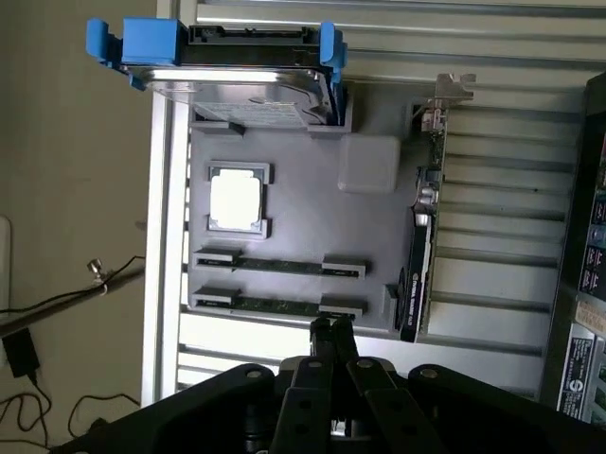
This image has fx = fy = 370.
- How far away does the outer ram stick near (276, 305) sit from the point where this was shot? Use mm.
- That's 324 millimeters.
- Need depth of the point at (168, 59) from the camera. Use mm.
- Roughly 168 millimeters.
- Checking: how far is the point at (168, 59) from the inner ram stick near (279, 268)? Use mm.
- Around 193 millimeters.
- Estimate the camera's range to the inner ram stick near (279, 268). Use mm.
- About 321 millimeters.
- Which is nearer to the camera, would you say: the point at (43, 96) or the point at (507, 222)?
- That would be the point at (507, 222).
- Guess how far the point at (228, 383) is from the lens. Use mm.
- Estimated at 98 millimeters.
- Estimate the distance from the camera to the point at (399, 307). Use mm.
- 275 millimeters or so.
